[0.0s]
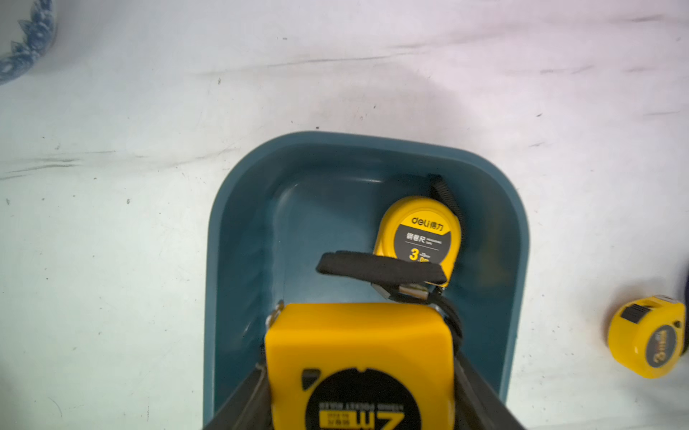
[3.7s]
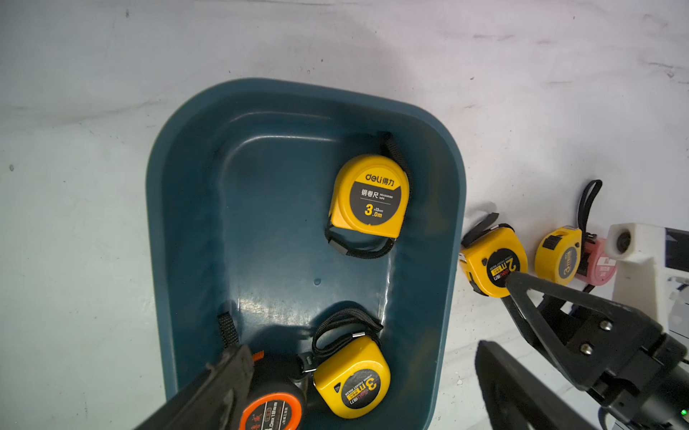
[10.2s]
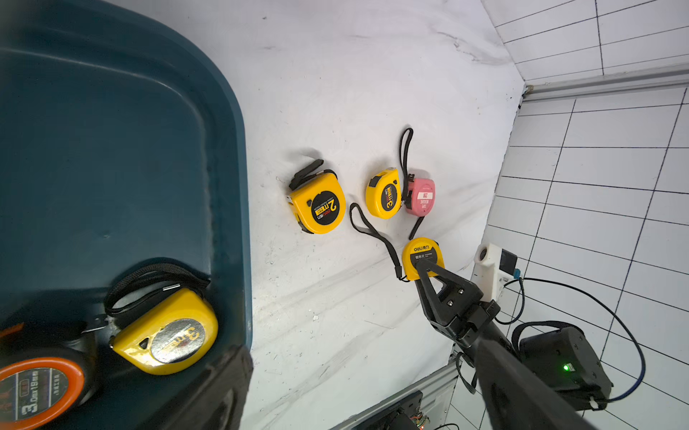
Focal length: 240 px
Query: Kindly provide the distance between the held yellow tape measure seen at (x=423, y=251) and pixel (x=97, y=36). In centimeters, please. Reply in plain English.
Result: About 33.9 cm, straight-line.
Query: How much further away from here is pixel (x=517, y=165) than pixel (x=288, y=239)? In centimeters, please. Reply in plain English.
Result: Pixel (x=517, y=165) is farther by 39.7 cm.
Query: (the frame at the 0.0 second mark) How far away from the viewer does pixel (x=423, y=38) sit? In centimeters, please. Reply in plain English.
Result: 17.0 cm.
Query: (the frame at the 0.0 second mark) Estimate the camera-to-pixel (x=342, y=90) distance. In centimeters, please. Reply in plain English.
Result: 16.8 cm, roughly.
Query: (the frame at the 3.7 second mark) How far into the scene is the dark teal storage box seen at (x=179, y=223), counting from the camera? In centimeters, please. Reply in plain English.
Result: Somewhere near 11.7 cm.
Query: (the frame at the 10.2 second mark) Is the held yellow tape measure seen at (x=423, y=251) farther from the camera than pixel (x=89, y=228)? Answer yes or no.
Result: yes
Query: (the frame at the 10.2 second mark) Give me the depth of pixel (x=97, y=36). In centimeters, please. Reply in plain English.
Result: Close to 13.5 cm.
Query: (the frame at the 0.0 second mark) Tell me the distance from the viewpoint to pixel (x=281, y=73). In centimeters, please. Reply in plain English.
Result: The depth is 16.2 cm.
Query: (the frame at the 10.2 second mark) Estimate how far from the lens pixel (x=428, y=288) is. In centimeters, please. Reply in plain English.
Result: About 30.8 cm from the camera.
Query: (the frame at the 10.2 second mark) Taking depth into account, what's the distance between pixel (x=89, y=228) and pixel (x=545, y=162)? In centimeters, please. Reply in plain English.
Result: The distance is about 83.0 cm.
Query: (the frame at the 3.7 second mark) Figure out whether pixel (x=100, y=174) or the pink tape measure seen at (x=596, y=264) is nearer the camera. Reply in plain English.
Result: That would be pixel (x=100, y=174).
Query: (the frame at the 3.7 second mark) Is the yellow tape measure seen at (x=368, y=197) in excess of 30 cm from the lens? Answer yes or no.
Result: no
